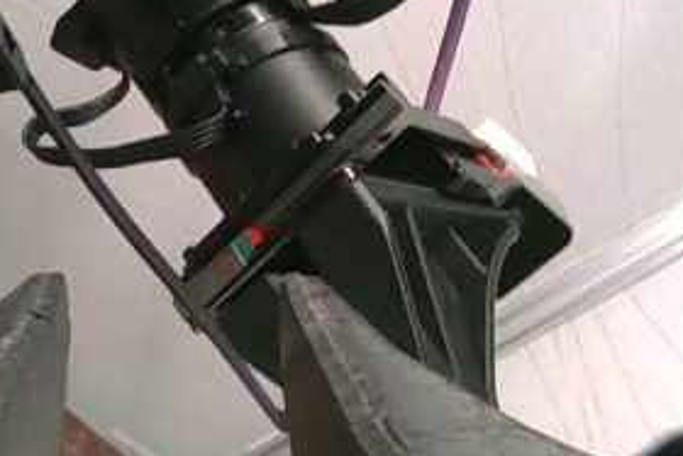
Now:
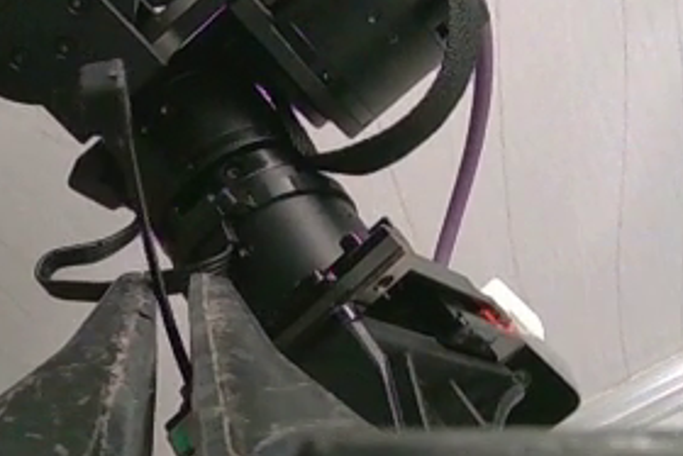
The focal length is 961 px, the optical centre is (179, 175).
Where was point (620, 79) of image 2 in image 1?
out of view
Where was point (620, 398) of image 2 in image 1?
[627, 245]
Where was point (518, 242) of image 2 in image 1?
[518, 96]
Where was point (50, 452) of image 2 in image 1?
on the gripper
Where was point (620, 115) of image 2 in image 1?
out of view
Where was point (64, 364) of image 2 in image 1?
on the gripper
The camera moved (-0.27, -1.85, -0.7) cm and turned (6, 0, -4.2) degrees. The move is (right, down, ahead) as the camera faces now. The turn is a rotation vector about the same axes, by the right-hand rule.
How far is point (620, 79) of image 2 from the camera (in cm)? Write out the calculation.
In image 1: out of view, so can't triangulate
Estimated depth ≈ 72.5 cm
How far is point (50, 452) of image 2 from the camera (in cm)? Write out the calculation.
In image 1: it moves with the camera, so can't triangulate
Estimated depth ≈ 7.8 cm
